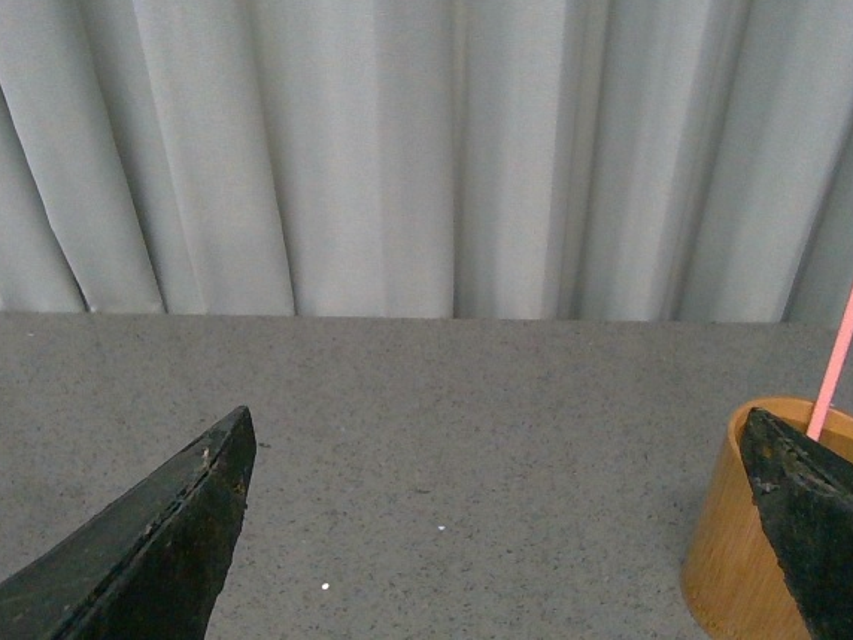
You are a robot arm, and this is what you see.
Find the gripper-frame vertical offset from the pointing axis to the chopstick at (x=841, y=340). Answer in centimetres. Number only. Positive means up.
-11.4
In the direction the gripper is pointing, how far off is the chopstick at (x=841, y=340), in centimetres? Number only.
18.7
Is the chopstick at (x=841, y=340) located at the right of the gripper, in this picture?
Yes
